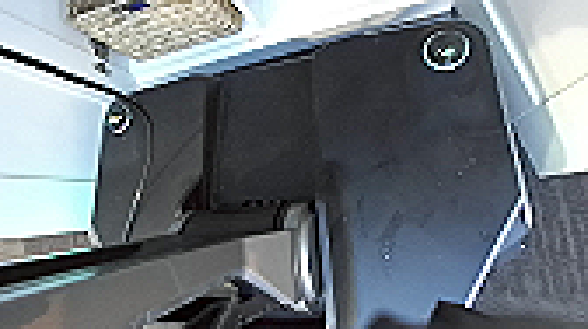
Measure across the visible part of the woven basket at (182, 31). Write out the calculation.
Actual span ≈ 32.5 cm
Edge pixels: (82, 31), (239, 31)
Span in the image = 239 - 82 = 157 px
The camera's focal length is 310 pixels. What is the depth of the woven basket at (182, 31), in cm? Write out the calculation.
Depth = focal length · actual span / span in the image = 310 · 32.5 / 157 = 64.2 cm
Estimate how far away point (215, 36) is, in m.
0.70
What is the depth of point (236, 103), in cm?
53.3
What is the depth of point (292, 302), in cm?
30.0
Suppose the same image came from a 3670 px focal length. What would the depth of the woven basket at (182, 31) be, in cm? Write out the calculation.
Depth = focal length · actual span / span in the image = 3670 · 32.5 / 157 = 759.7 cm
